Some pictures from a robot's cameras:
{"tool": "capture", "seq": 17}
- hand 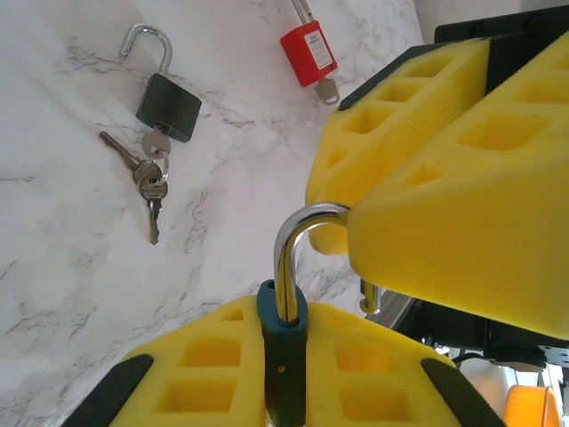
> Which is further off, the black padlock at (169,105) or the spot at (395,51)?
the spot at (395,51)
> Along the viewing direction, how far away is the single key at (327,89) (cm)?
approx. 31.8 cm
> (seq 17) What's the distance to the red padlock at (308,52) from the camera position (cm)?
approx. 29.1 cm
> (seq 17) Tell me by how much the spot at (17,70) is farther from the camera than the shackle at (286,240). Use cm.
approx. 8.7 cm
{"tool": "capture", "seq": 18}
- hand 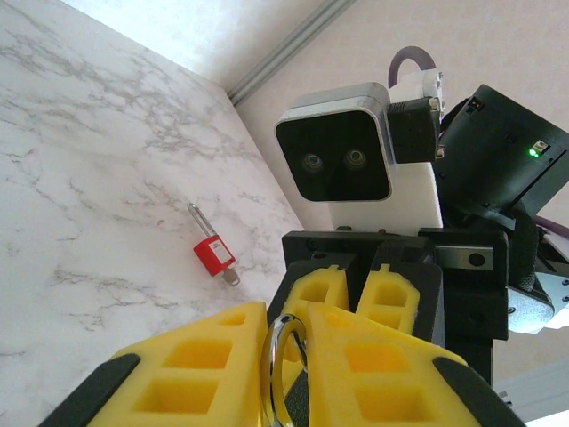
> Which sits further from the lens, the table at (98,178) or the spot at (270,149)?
the spot at (270,149)
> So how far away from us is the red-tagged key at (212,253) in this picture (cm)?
approx. 44.0 cm
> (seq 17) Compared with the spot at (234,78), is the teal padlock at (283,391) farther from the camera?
no
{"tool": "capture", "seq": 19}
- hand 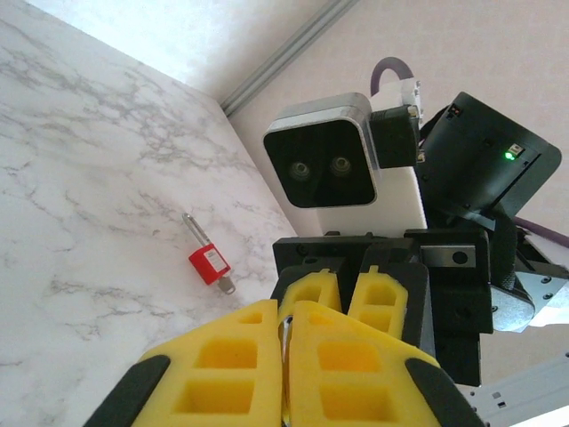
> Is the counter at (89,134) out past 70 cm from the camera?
no
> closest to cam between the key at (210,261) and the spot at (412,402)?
the spot at (412,402)
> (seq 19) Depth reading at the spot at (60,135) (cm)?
approx. 39.7 cm
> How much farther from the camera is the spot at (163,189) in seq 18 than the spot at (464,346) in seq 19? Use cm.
31.8 cm
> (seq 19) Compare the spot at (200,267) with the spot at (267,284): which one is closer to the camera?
the spot at (200,267)
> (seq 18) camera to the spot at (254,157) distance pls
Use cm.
approx. 79.9 cm
